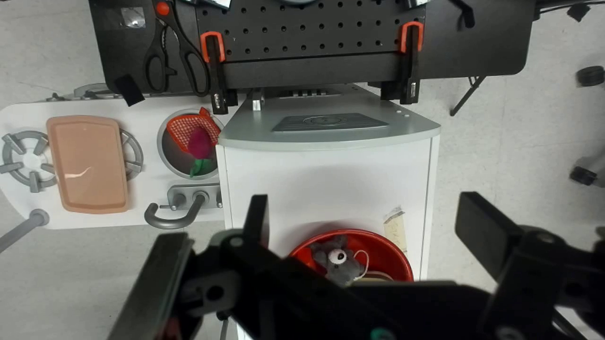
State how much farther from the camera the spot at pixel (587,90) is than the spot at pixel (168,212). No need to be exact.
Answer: ~415 mm
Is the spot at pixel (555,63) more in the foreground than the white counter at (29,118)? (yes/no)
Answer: no
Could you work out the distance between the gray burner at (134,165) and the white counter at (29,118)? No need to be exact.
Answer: ~235 mm
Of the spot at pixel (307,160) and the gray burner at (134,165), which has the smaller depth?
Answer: the spot at pixel (307,160)
